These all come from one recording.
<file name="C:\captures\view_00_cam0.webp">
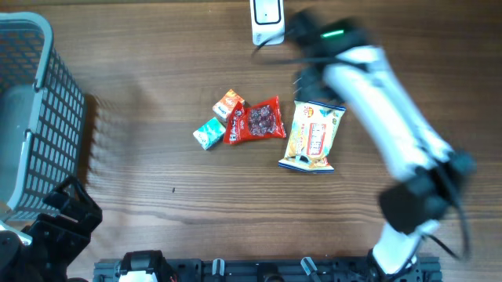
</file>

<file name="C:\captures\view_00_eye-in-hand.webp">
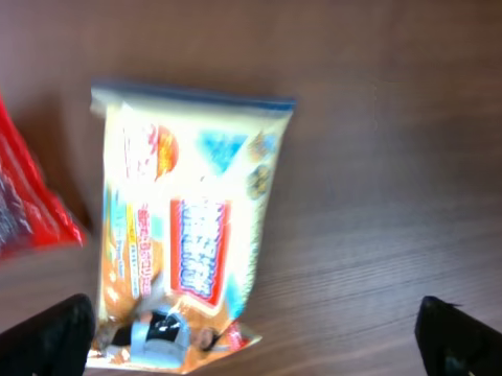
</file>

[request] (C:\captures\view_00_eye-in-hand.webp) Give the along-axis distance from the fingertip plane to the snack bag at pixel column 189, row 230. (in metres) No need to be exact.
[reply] 0.12
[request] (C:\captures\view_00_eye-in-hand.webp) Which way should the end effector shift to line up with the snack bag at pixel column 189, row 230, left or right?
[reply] left
